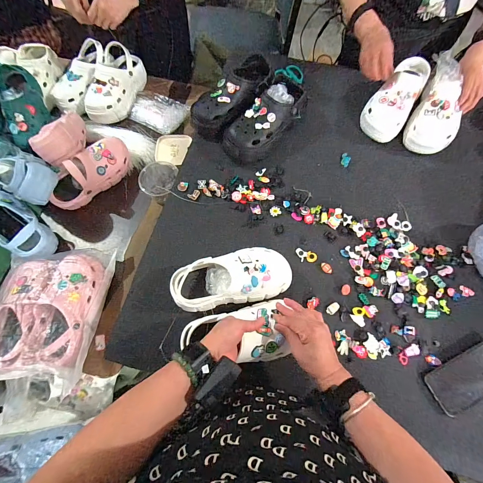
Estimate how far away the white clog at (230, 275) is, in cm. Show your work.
Endpoints: (169, 290), (290, 267)
True size ≈ 26.1 cm
Apparent size = sqrt((290 - 169)^2 + (290 - 267)^2) = 123 px
Focal length ≈ 270 px
Distance from the camera = focal length * true size / apparent size = 270 * 26.1 / 123 = 57.3 cm
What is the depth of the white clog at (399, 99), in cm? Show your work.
Endpoints: (422, 58), (369, 137)
True size ≈ 26.0 cm
Apparent size = sqrt((422 - 369)^2 + (137 - 58)^2) = 95 px
Distance from the camera = focal length * true size / apparent size = 270 * 26.0 / 95 = 73.9 cm
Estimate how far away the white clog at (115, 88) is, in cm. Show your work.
Endpoints: (128, 50), (90, 120)
True size ≈ 26.8 cm
Apparent size = sqrt((128 - 90)^2 + (120 - 50)^2) = 80 px
Distance from the camera = focal length * true size / apparent size = 270 * 26.8 / 80 = 90.5 cm
